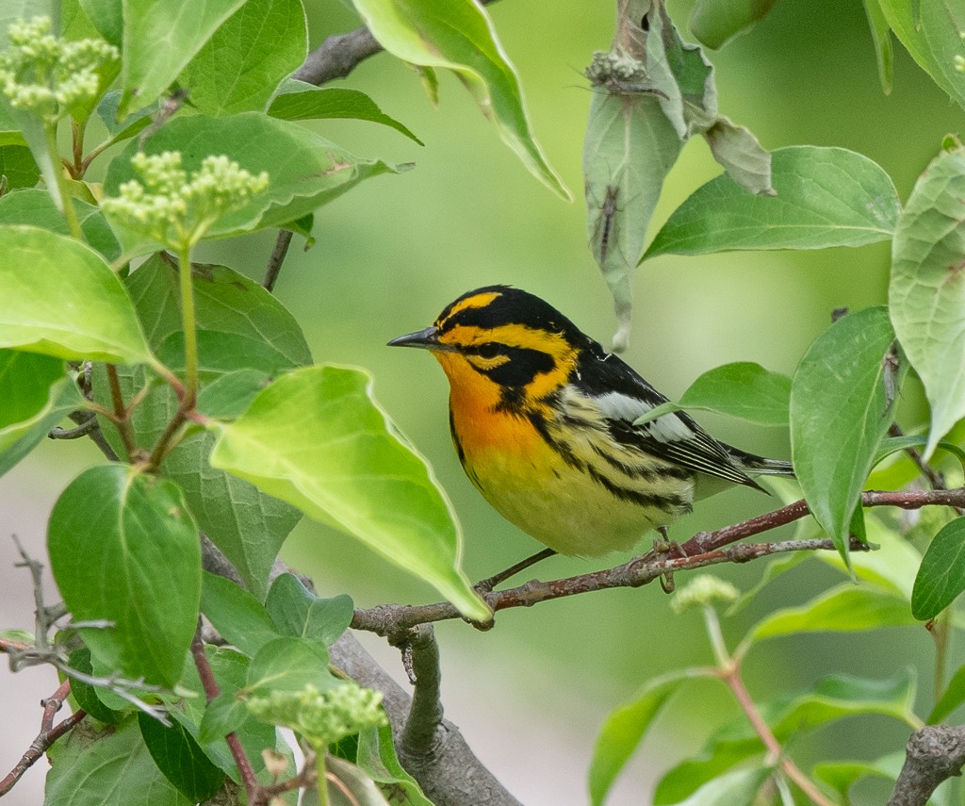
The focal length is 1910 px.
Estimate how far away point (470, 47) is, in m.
0.44
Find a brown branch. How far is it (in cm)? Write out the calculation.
Location: (210, 696)
Edge pixels: (199, 618), (253, 800)
Apparent size = sqrt((253 - 199)^2 + (800 - 618)^2) = 190 px
Real size: about 4.7 cm
Depth = focal length * real size / apparent size = 1910 * 4.7 / 190 = 47.2 cm
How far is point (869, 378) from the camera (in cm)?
49.6
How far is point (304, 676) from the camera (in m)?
0.46
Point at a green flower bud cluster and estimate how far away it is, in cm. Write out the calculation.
Location: (181, 196)
Edge pixels: (104, 209), (268, 180)
Apparent size = sqrt((268 - 104)^2 + (209 - 180)^2) = 167 px
Real size: about 3.8 cm
Depth = focal length * real size / apparent size = 1910 * 3.8 / 167 = 43.5 cm
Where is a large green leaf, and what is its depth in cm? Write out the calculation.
Location: (219, 361)
Edge pixels: (196, 266), (259, 599)
Apparent size = sqrt((259 - 196)^2 + (599 - 266)^2) = 339 px
Real size: about 9.0 cm
Depth = focal length * real size / apparent size = 1910 * 9.0 / 339 = 50.7 cm
